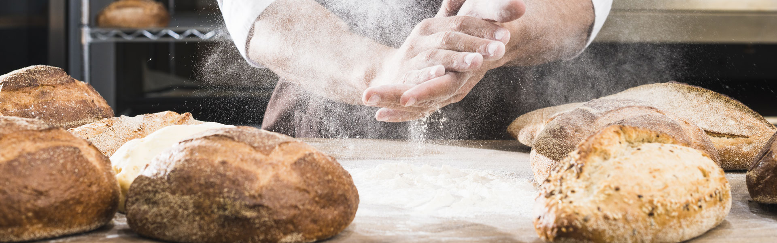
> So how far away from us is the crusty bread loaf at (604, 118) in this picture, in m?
approximately 0.982 m
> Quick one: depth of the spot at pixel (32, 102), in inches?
approximately 42.8 in
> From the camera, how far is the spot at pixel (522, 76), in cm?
approximately 142.3 cm
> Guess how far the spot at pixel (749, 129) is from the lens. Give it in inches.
approximately 45.0 in
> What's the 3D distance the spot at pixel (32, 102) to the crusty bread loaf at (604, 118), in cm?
approximately 76.7 cm
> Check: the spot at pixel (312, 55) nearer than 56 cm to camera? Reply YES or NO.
NO
